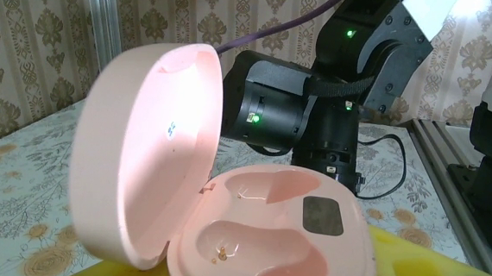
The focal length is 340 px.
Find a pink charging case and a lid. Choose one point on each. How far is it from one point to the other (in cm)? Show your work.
Pink charging case: at (264, 244), depth: about 6.7 cm
Lid: at (176, 115), depth: about 8.1 cm
Offset in the image plane: about 3.4 cm
Depth offset = 8.1 - 6.7 = 1.4 cm
Straight-line distance = sqrt(offset in the image plane^2 + depth offset^2) = sqrt(3.4^2 + 1.4^2) = 3.7 cm
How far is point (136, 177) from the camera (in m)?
0.063
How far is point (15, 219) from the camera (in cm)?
38.8
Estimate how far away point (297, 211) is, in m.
0.074
